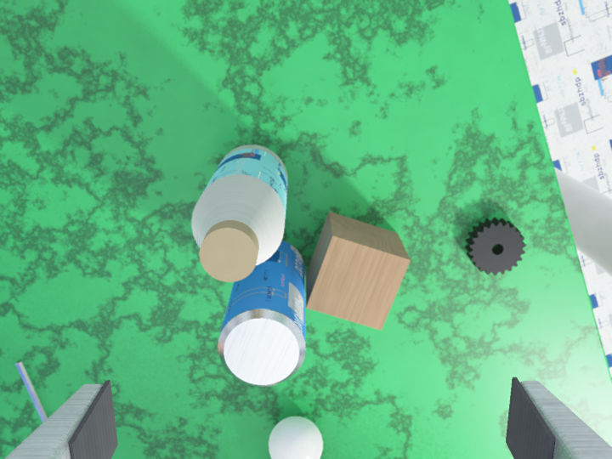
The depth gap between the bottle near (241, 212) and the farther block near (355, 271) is 10 cm.
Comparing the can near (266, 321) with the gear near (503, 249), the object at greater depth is the gear.
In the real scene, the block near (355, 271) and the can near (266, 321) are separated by 10 cm, point to point.
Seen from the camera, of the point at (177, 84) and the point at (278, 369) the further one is the point at (177, 84).
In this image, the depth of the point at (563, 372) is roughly 52 cm.
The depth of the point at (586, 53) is 131 cm.
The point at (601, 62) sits 132 cm from the camera.
